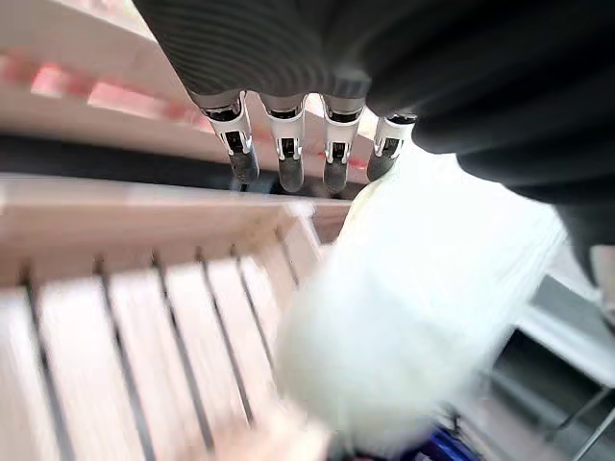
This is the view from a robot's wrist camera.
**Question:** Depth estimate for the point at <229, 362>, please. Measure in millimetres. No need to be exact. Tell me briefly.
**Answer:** Approximately 488 mm.

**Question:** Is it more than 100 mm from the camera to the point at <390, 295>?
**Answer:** yes

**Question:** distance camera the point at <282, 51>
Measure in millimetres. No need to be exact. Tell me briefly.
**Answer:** 71 mm, roughly.

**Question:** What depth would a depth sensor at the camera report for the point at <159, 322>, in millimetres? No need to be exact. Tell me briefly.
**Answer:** Approximately 445 mm.

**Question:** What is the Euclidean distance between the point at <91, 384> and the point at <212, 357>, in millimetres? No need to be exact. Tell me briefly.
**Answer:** Just about 157 mm.

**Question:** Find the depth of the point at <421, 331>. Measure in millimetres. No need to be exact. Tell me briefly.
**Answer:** Roughly 193 mm.

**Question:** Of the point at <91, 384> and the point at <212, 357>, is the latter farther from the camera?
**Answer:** yes

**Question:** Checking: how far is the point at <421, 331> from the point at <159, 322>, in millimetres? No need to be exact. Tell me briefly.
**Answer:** Close to 392 mm.

